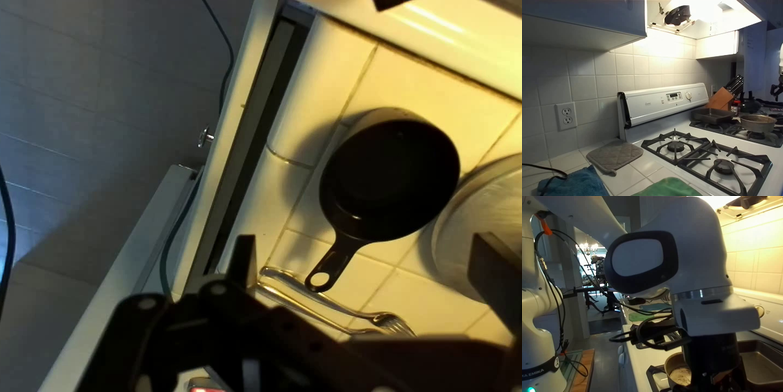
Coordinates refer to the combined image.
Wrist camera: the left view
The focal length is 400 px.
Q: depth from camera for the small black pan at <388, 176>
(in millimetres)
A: approximately 276 mm
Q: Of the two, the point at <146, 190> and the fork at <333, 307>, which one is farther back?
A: the point at <146, 190>
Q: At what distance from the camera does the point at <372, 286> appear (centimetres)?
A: approximately 38.1 cm
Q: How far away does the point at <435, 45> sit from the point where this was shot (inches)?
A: approximately 10.0 in
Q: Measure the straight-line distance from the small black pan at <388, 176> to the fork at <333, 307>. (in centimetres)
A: approximately 17.7 cm
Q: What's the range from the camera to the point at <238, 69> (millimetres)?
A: approximately 331 mm
